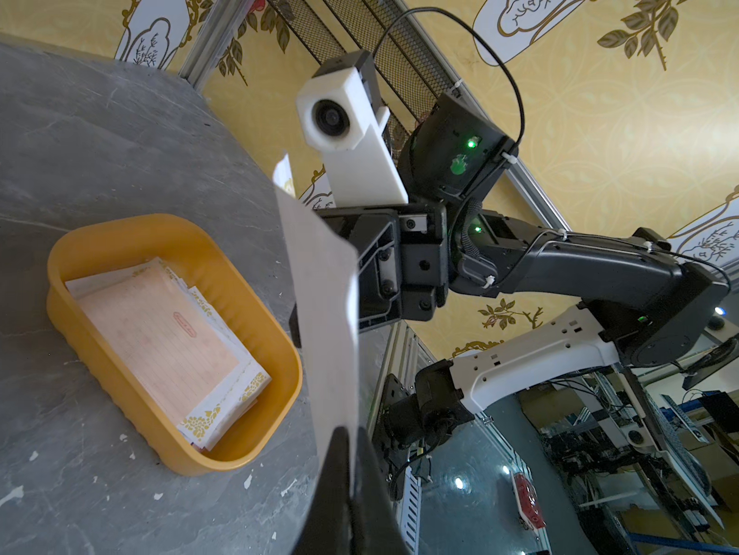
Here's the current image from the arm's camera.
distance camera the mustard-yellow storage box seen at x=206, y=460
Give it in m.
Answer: 0.233 meters.
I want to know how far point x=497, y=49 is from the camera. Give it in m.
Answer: I'd estimate 0.587 meters.
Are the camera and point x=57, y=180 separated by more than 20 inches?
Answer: No.
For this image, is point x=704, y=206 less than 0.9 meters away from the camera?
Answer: Yes.
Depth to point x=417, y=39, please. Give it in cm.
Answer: I'd say 54.8 centimeters.
